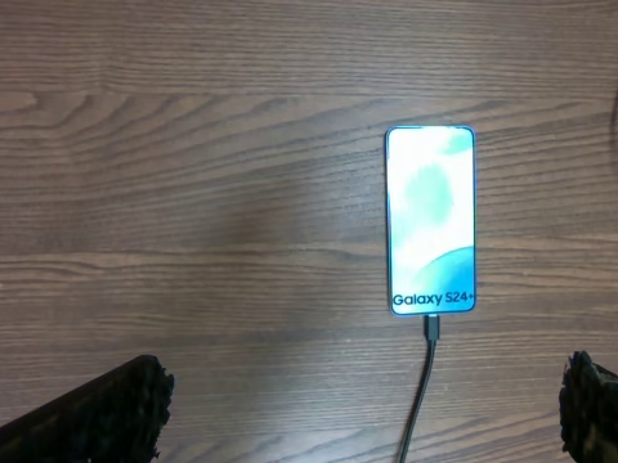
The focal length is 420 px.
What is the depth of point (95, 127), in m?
0.321
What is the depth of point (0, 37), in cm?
30.9
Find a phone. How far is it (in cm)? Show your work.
Position in the image: (430, 152)
Endpoints: (429, 126), (433, 312)
Span in the image = sqrt((433 - 429)^2 + (312 - 126)^2) = 186 px
Physical span: about 15.6 cm
Depth = focal length * physical span / span in the image = 420 * 15.6 / 186 = 35.2 cm
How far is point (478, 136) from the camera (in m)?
0.361
